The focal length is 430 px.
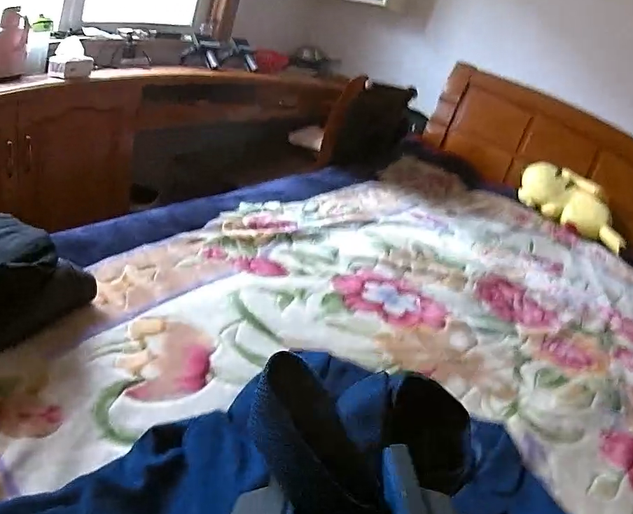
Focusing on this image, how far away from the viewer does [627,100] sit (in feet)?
4.53

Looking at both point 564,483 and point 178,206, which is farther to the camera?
point 178,206

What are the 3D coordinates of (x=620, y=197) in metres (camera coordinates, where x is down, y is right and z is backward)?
(-0.300, 1.174, -1.414)

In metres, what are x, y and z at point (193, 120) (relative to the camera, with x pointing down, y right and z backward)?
(-0.469, -0.409, -1.381)

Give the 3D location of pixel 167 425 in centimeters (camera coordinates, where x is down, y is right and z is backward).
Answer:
(15.2, -14.4, -37.2)

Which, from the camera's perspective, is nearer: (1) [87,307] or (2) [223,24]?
(1) [87,307]

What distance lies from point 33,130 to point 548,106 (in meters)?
1.78

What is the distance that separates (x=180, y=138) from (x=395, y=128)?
0.79 metres

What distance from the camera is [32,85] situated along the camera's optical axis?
0.85 metres

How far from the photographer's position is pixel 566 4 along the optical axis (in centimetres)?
140.9

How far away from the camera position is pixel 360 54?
2.02 meters

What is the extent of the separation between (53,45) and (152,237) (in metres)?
0.91

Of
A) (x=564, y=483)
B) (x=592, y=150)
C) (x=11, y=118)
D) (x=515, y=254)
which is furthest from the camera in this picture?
(x=592, y=150)

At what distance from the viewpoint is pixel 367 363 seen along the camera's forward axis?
56.9cm

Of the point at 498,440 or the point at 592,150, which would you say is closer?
the point at 498,440

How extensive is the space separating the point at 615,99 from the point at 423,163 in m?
0.89

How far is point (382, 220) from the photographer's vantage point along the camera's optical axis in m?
1.06

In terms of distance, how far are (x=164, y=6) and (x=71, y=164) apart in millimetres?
896

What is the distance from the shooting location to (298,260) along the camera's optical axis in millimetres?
780

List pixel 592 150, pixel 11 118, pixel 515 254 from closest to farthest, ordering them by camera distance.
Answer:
1. pixel 11 118
2. pixel 515 254
3. pixel 592 150

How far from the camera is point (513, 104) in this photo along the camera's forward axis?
162.0 centimetres

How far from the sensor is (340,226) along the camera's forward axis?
96.6 centimetres

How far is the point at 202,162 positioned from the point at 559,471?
142.0 cm
